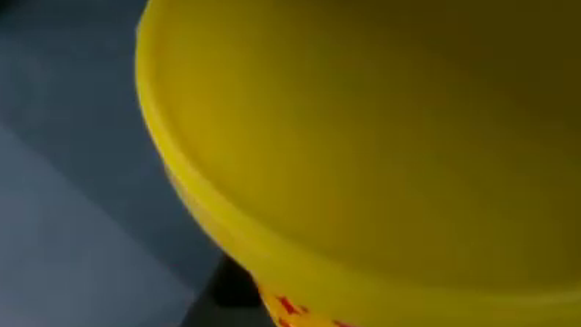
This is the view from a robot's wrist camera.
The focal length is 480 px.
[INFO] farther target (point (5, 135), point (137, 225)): point (5, 135)
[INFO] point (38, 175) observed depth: 33.6 centimetres
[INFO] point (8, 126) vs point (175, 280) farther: point (8, 126)
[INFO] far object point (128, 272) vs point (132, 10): point (132, 10)
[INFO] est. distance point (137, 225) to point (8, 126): 13.4 centimetres
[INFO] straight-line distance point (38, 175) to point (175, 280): 12.6 centimetres
